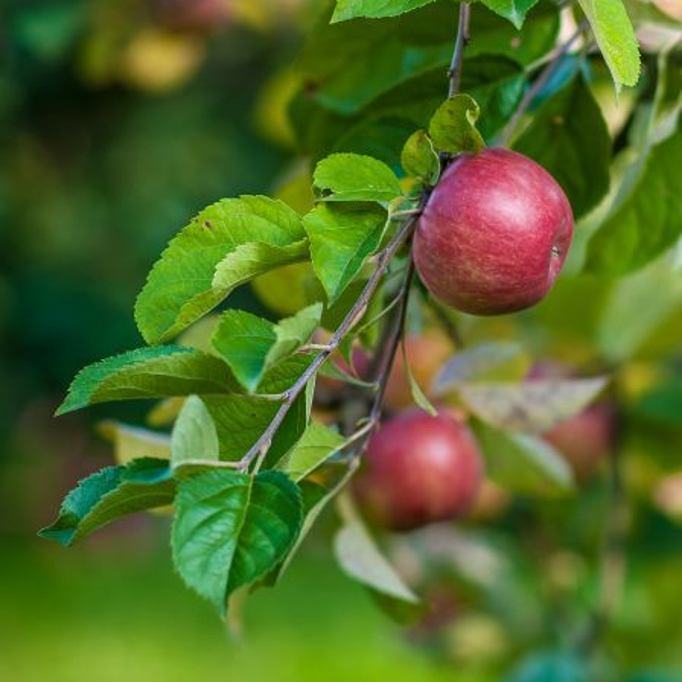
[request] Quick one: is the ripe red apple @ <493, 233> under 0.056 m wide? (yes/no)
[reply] no
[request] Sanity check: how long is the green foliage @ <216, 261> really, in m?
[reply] approx. 0.082 m
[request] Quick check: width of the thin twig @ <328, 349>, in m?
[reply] approx. 0.005 m
